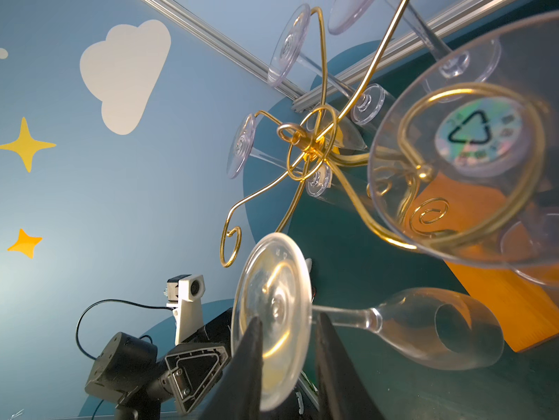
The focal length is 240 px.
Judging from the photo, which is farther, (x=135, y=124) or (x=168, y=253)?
(x=168, y=253)

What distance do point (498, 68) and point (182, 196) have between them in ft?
2.375

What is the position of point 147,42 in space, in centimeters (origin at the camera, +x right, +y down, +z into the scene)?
(-36.2, -43.0, 62.2)

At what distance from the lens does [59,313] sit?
0.601 m

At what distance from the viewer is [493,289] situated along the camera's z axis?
0.961 ft

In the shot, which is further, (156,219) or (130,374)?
(156,219)

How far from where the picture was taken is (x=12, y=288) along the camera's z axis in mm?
560

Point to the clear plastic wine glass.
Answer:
[437,327]

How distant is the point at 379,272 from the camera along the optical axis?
45.9 centimetres

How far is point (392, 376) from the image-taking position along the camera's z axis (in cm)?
39.3

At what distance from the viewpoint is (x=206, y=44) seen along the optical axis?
68.9 centimetres

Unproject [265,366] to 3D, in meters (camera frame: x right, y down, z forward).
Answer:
(-0.006, 0.064, 0.109)

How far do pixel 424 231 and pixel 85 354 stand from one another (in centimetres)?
83.4

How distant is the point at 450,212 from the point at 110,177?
74.1cm

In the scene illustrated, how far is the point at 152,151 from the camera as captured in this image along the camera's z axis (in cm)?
65.5

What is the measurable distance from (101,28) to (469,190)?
0.837m

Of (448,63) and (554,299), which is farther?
(554,299)

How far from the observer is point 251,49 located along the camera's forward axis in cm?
69.8
